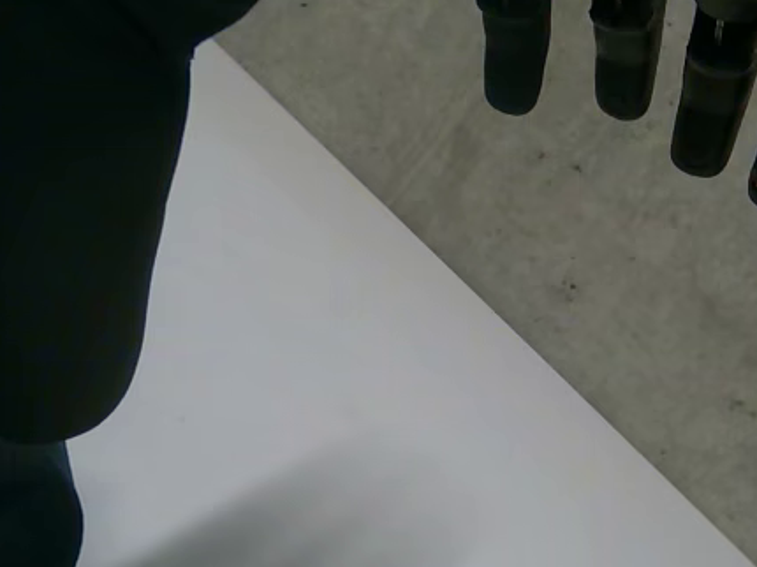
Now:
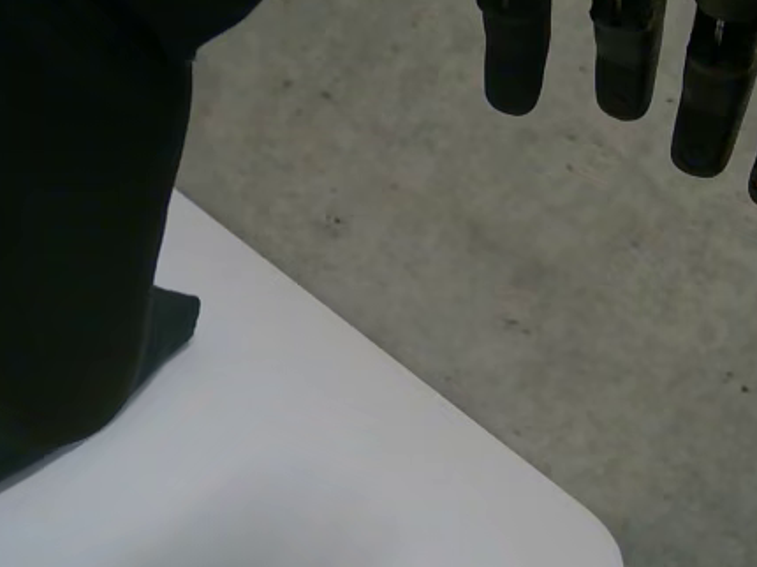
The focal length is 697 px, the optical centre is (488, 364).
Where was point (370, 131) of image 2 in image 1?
[615, 203]
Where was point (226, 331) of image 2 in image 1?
[470, 388]
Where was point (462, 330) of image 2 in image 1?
[684, 404]
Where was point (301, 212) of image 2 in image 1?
[539, 275]
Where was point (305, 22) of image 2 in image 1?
[565, 99]
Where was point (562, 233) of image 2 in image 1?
out of view
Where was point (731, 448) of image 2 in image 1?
out of view
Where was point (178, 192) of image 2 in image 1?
[429, 249]
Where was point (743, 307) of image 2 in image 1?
out of view
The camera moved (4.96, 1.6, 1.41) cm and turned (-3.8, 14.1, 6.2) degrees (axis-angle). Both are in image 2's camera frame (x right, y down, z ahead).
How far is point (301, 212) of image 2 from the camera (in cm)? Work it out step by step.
Match in image 1: (539, 275)
Lens distortion: small
Without the rotation = (539, 275) rotated by (3.8, -14.1, -6.2) degrees = (353, 230)
Disparity in x = 353 − 301 = 52 px
Pixels from centre = 353 − 488 = -135 px
Depth = (focal length × move right − pixels from centre × move ahead) / disparity = (697 × 4.96 − (-135) × 1.41) / 52 = (3457.12 − (-190.35)) / 52 = 3647.47 / 52 = 70.1 cm
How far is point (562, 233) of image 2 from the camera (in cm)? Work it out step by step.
Match in image 1: out of view, so can't triangulate
Depth by eye ≈ 68.4 cm
